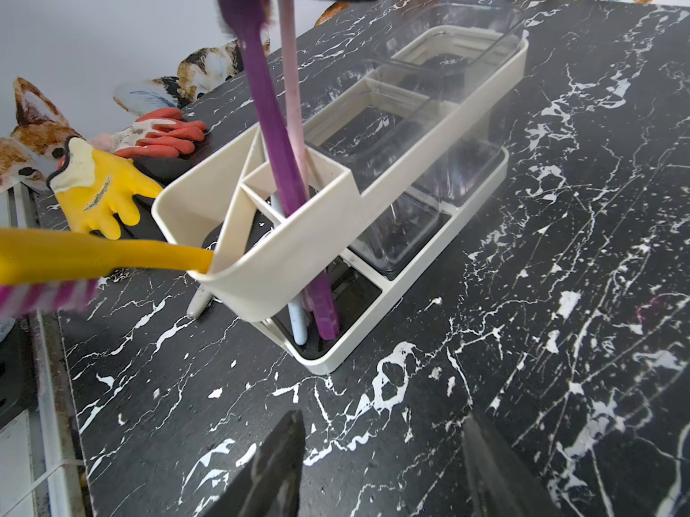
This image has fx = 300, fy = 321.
> To reach the toothbrush holder @ (x=436, y=124), how far do I go left or right, up or down, forward or back?
[A] 2.7 centimetres to the left, 7.5 centimetres up, 10.8 centimetres forward [B] 2.7 centimetres to the right, 7.5 centimetres down, 10.8 centimetres forward [C] 2.7 centimetres to the left, 7.5 centimetres down, 10.8 centimetres forward [D] 2.7 centimetres to the right, 7.5 centimetres up, 10.8 centimetres forward
D
> gripper to the purple toothbrush @ (x=278, y=147): go left or go right?
[A] left [B] right
A
> In the eye-in-hand camera, how far vertically is the purple toothbrush @ (x=278, y=147) from the gripper's approach line?
[A] 7.0 centimetres up [B] 7.0 centimetres down
A
> The purple toothbrush @ (x=278, y=147): still ahead of the fingertips after they advance 4.2 centimetres in the direction they face?
[A] No [B] Yes
B
